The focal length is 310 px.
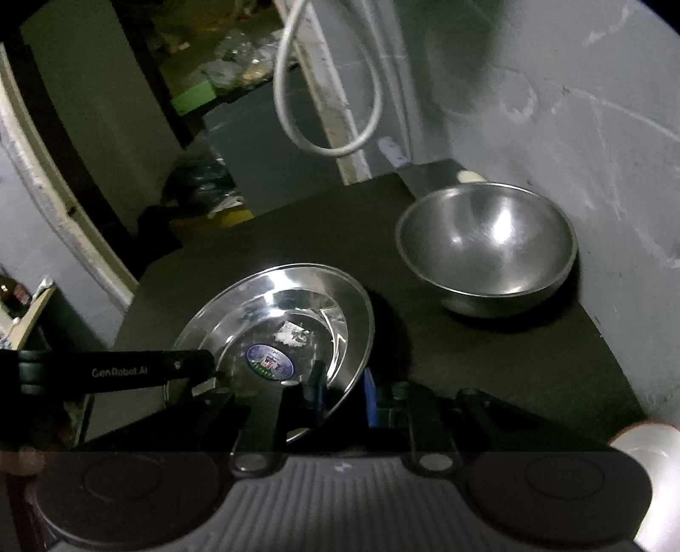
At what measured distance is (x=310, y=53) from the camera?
46.7 cm

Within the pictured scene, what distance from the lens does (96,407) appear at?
0.841 ft

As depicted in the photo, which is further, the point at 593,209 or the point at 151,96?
the point at 151,96

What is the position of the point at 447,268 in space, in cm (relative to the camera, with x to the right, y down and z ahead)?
(7.4, -1.8, 22.0)

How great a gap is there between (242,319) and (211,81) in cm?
171.4

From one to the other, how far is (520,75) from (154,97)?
1.939 meters

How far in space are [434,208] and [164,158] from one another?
74.44 inches

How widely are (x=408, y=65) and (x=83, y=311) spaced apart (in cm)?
111.3

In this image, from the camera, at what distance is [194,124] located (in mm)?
1491

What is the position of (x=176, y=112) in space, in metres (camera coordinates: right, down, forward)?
(-0.955, -1.031, 1.379)

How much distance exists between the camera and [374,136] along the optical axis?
564 millimetres

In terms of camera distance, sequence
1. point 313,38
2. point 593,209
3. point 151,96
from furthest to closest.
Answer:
1. point 151,96
2. point 313,38
3. point 593,209

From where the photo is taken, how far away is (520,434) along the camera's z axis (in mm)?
61

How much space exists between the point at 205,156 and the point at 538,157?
5.452 ft

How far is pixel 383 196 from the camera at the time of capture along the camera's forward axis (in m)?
0.355

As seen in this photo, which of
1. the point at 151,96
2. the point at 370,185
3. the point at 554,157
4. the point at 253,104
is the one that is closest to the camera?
the point at 554,157

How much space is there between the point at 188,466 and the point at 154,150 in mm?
2011

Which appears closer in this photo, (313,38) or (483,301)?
(483,301)

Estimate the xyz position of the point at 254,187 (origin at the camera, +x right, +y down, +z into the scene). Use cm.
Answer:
(-31.6, -36.9, 102.1)

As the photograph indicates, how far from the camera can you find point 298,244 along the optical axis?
0.337m

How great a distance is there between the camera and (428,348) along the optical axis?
0.675 feet

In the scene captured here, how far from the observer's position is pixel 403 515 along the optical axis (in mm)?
40

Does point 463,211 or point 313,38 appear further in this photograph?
point 313,38
